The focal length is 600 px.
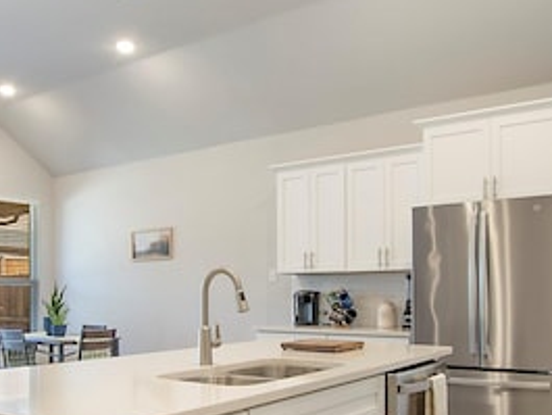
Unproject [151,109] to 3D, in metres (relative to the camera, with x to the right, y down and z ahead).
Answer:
(-1.35, -1.00, 6.51)

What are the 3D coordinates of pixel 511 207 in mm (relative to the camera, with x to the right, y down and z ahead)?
(1481, 24, 3894)

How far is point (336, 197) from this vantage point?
530 centimetres

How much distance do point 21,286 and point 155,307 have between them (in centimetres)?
208

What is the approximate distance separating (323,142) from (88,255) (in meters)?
3.57

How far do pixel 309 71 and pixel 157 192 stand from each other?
8.51 ft

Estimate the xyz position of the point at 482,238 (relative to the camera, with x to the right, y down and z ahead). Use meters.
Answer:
(1.35, 0.23, 4.02)

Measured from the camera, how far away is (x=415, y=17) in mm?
4690

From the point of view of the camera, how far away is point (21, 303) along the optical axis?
302 inches

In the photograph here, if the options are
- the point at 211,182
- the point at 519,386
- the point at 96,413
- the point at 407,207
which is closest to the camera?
the point at 96,413

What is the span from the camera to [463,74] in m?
5.01

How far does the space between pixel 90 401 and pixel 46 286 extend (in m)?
6.84

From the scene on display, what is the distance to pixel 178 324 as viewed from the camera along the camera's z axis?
22.1 ft

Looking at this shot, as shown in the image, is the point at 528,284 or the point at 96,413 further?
the point at 528,284

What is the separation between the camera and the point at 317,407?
6.72 feet

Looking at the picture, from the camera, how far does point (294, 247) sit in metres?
5.51

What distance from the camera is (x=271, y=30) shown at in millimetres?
5150

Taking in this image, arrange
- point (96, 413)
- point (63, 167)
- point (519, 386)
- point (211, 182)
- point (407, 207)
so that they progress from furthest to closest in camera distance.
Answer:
point (63, 167), point (211, 182), point (407, 207), point (519, 386), point (96, 413)

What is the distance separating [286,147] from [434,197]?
6.72ft

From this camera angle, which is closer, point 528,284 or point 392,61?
point 528,284

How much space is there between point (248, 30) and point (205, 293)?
3338mm

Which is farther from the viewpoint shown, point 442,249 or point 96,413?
point 442,249

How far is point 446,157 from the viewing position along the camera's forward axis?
4.48 meters
